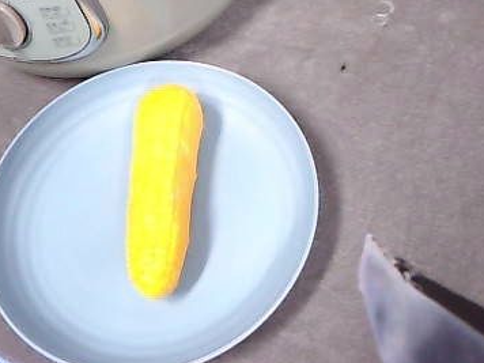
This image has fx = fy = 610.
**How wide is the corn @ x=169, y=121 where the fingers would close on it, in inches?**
1.5 in

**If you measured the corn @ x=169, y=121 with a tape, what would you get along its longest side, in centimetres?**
12.9 cm

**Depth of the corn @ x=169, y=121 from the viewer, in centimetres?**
36.4 cm

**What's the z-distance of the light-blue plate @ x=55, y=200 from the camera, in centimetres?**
39.6 cm

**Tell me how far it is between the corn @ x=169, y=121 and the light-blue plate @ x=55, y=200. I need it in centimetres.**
9.4 cm

